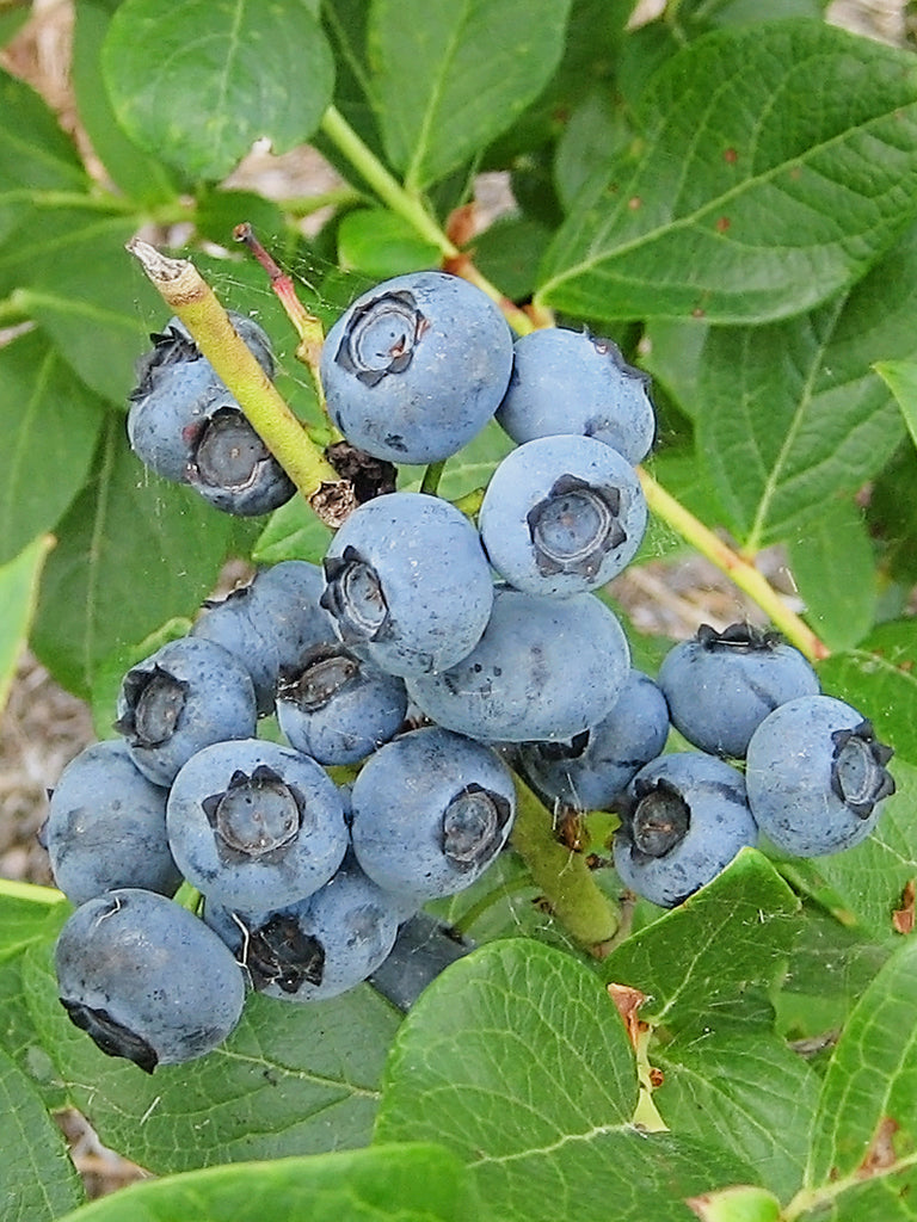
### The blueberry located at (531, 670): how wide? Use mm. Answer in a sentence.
Measured across, the blueberry located at (531, 670) comes to 15 mm.

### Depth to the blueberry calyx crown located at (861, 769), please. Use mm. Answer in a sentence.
In this image, the depth of the blueberry calyx crown located at (861, 769) is roughly 165 mm.

